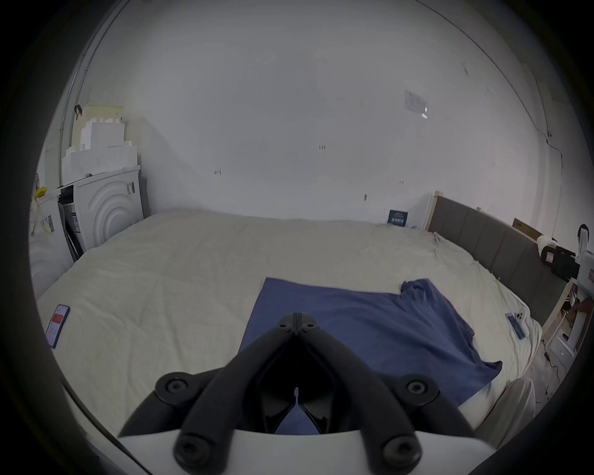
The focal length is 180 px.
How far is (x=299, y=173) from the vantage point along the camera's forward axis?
1018 millimetres

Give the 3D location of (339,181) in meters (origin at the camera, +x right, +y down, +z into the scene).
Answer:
(0.265, -0.357, 1.052)

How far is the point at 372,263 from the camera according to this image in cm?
63.4

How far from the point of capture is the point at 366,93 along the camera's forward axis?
0.806m

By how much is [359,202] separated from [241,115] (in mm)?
933

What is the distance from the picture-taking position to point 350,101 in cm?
83.5

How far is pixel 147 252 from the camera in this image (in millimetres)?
509

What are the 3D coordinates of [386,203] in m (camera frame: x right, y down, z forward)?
(0.629, -0.244, 1.125)

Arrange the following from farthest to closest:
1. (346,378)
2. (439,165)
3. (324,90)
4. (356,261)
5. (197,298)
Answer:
(439,165) → (324,90) → (356,261) → (197,298) → (346,378)

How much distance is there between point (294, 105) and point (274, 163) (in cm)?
38.1

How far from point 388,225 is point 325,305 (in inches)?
36.29

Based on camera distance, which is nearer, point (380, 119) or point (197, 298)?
point (197, 298)

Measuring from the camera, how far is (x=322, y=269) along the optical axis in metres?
0.577

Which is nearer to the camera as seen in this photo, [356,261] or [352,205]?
[356,261]

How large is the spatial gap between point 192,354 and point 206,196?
101.7 centimetres

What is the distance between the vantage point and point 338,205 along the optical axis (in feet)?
3.661

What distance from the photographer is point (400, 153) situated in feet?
3.207

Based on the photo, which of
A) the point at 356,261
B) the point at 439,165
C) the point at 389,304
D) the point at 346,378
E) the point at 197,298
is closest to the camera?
the point at 346,378

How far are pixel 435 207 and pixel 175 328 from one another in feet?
5.088

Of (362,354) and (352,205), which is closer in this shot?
(362,354)

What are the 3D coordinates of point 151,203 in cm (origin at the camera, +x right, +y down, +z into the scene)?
(-111.6, -26.6, 102.0)

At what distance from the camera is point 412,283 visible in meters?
0.463

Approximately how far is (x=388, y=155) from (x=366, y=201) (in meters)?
0.361
